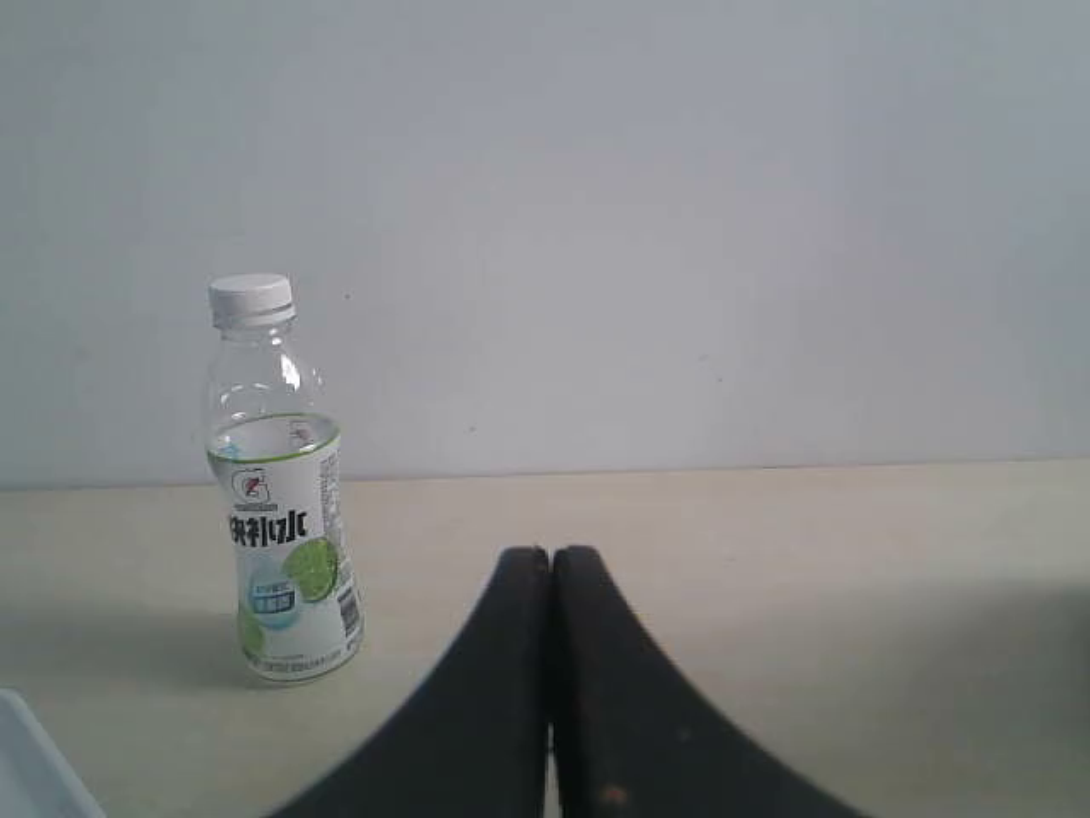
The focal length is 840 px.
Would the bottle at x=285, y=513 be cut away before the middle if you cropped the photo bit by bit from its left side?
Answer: Yes
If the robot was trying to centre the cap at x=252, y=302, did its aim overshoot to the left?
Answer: No
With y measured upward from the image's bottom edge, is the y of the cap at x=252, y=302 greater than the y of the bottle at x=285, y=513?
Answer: Yes
